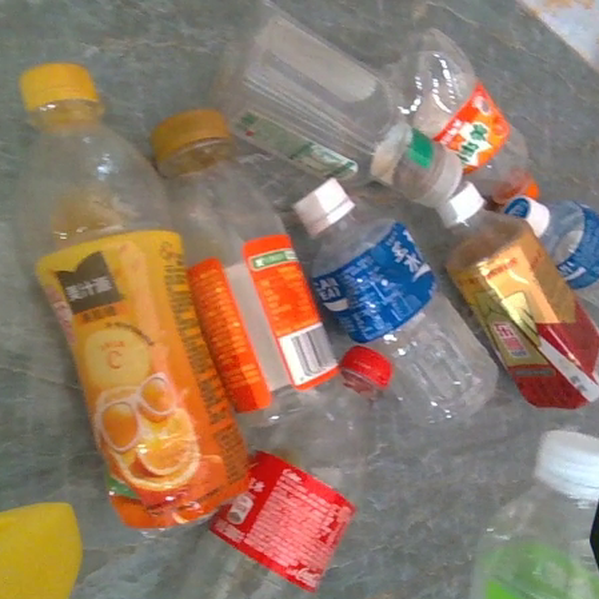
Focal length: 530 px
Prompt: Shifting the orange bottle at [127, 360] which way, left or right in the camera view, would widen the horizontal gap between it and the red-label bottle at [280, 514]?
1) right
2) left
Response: 2) left

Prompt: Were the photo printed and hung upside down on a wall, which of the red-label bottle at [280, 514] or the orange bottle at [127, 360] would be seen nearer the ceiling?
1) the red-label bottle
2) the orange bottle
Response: 1) the red-label bottle

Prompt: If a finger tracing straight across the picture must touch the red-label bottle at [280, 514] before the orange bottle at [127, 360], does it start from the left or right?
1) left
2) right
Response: 2) right

